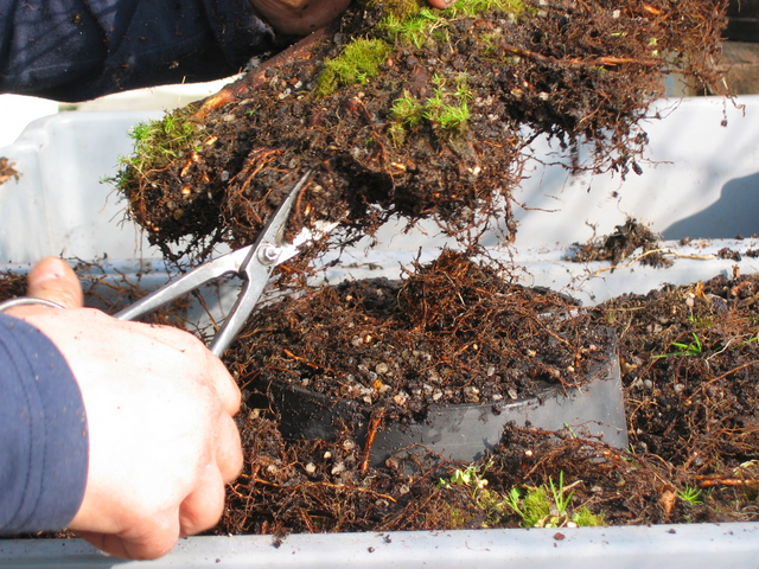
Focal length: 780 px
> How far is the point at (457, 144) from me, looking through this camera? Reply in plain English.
In camera coordinates, the point at (457, 144) has a depth of 0.307 m.
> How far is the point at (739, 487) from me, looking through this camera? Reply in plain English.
The distance from the camera to the point at (739, 487) comes out to 0.327 m.
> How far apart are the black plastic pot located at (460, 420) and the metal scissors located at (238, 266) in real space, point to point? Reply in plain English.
distance from the black plastic pot located at (460, 420) to the metal scissors located at (238, 266) is roughly 0.110 m
